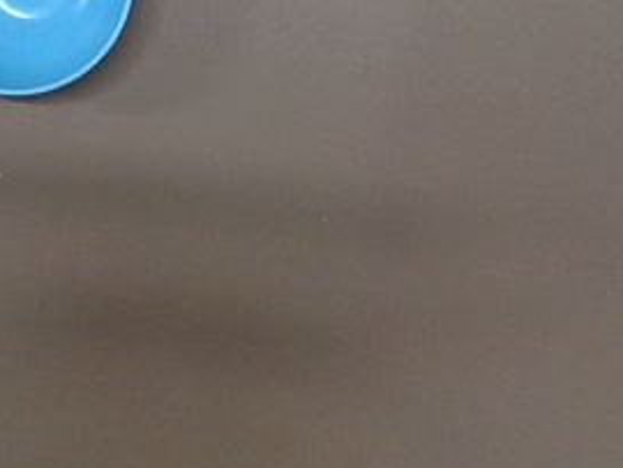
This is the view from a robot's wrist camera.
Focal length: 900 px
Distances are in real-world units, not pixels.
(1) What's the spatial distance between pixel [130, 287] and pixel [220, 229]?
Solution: 6.9 cm or so.
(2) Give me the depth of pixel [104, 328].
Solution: About 57.4 cm.
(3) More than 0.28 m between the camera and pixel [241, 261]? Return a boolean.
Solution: True
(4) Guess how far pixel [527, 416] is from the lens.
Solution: The depth is 61.8 cm.
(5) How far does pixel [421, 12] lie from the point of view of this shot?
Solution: Pixel [421, 12] sits about 54.3 cm away.
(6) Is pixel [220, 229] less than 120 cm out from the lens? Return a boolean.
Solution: True
